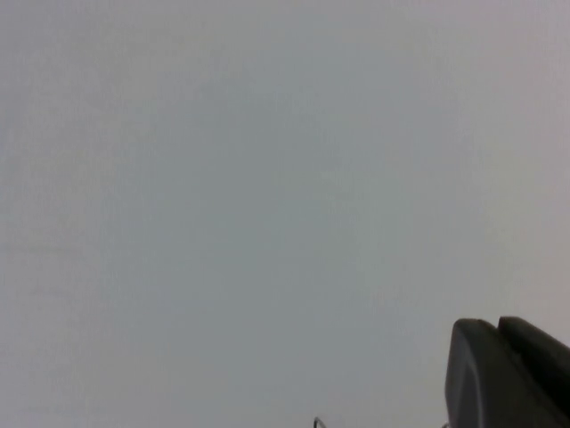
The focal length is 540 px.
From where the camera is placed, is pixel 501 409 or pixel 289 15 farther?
pixel 289 15

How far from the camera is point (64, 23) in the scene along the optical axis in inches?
20.04

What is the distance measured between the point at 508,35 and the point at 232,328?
39.0cm

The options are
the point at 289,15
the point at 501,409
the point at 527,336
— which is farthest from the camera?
the point at 289,15

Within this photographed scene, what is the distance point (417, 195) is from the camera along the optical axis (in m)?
0.53

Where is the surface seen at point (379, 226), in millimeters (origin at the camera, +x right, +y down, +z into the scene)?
(97, 5, 532)

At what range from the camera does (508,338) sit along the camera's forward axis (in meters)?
0.10

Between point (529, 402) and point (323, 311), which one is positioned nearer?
point (529, 402)

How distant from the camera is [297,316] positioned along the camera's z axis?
0.54 m

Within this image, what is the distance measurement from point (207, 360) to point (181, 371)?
2.8cm

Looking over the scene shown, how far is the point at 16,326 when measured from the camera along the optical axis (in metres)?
0.54

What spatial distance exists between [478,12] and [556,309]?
0.985 ft

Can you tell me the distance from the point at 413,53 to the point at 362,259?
0.20 metres

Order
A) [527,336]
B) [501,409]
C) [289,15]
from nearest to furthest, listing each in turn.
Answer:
[501,409]
[527,336]
[289,15]

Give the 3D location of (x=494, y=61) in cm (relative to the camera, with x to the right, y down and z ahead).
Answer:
(20.3, -15.2, 51.7)

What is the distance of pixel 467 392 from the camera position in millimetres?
100

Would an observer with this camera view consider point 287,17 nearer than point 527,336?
No

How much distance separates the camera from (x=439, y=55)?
0.52 meters

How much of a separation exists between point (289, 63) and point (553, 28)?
0.25m

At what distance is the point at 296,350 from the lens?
546mm

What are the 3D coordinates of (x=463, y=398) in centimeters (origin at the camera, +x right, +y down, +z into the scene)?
(3.5, 3.4, 10.3)

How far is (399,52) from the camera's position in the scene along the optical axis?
515mm

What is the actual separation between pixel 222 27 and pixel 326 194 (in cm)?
18.7
